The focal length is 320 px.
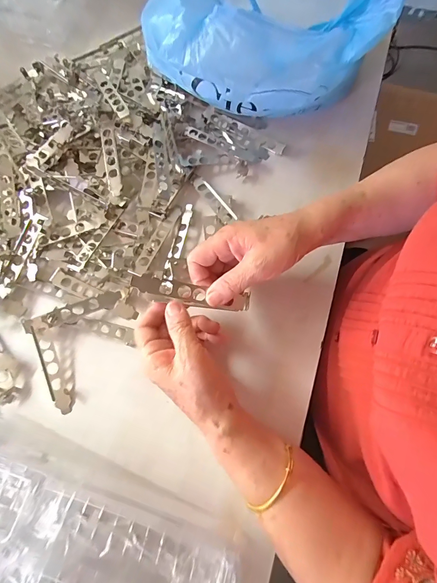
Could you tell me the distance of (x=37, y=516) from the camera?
1.003 ft

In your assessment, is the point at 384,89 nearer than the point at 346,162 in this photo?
No

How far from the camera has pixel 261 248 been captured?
30.8cm

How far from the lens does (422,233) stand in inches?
9.44

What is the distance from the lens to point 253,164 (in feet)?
1.507

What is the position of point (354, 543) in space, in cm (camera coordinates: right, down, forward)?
(12.1, 22.3, 29.2)

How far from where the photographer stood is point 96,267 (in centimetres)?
41.5

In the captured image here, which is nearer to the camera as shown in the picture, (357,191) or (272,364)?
(357,191)

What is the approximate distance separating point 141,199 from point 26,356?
24.5 cm

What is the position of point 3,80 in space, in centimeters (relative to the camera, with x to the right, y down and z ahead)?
(-36.5, -35.8, 54.1)

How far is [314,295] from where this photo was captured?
16.26 inches

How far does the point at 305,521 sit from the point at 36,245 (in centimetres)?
43.8

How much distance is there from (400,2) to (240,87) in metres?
0.224

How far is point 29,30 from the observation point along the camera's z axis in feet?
1.768

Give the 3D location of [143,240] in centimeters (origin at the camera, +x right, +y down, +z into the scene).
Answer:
(-10.1, -7.0, 43.4)

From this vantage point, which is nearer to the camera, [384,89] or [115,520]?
[115,520]

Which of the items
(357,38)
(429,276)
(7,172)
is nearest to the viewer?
(429,276)

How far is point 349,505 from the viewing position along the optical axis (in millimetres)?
316

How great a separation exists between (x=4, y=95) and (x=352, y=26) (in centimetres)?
51.0

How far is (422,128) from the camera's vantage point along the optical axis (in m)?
1.006

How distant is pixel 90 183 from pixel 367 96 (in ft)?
1.525

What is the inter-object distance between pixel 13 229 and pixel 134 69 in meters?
0.313

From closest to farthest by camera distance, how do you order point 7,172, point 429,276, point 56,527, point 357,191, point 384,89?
1. point 429,276
2. point 56,527
3. point 357,191
4. point 7,172
5. point 384,89
